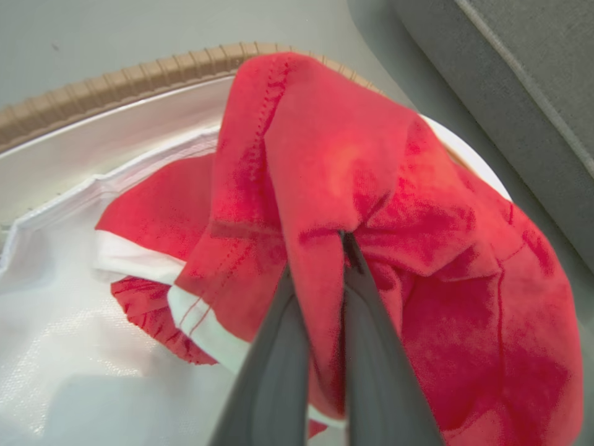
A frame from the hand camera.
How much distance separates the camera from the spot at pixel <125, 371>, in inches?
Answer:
6.9 inches
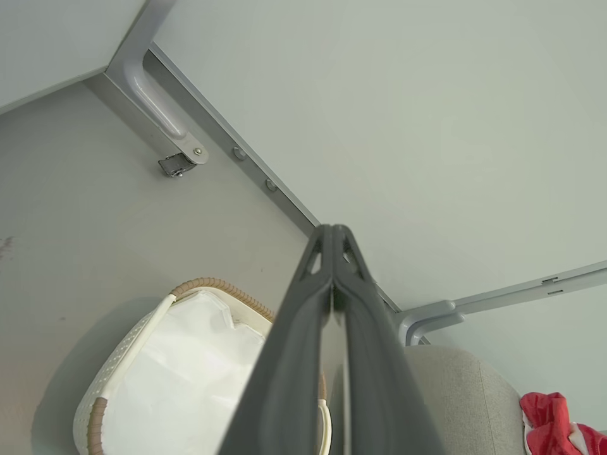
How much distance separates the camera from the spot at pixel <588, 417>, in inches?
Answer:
42.0 inches
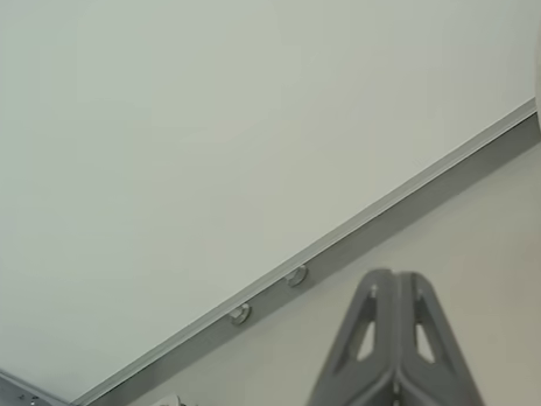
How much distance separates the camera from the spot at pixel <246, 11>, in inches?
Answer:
23.4 inches
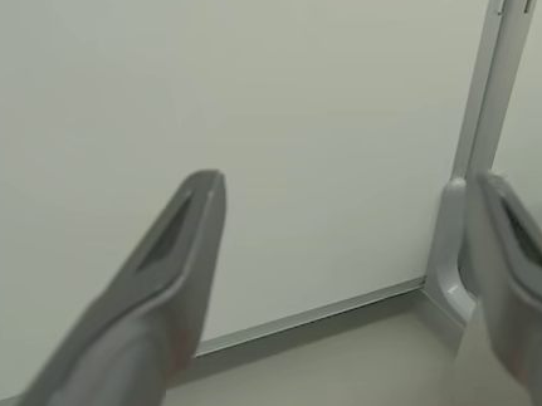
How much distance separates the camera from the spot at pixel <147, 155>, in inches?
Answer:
22.9 inches
